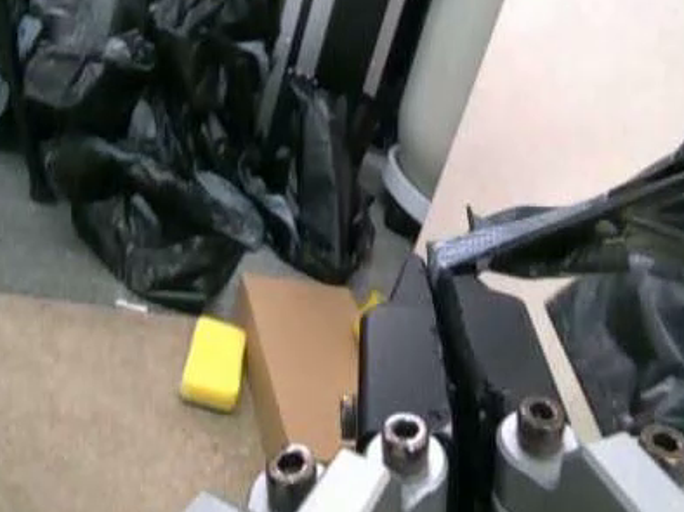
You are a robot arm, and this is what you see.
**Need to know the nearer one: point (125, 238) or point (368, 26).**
point (125, 238)

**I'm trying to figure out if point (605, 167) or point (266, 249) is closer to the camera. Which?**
point (605, 167)

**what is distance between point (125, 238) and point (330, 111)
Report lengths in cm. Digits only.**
40.4

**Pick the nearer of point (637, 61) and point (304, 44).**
point (637, 61)

